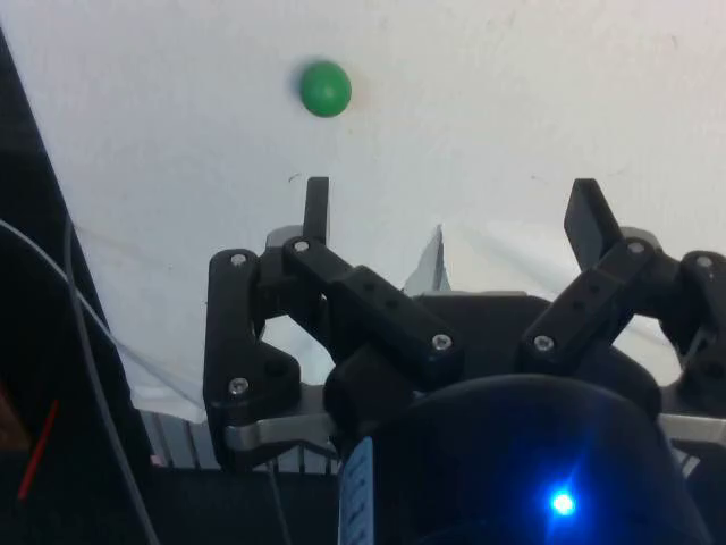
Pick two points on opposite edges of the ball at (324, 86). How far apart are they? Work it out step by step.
Physical span ~ 4.2 cm
Opposite edges: (300, 98), (348, 76)
Span in the image = sqrt((348 - 300)**2 + (98 - 76)**2) = 53 px
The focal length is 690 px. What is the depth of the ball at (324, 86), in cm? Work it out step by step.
Distance from the camera = focal length * physical span / span in the image = 690 * 4.2 / 53 = 54.7 cm
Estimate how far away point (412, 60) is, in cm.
56.5
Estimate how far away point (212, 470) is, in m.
1.040
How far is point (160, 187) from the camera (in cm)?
66.9
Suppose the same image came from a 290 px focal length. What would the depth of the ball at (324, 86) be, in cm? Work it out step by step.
Distance from the camera = focal length * physical span / span in the image = 290 * 4.2 / 53 = 23.0 cm
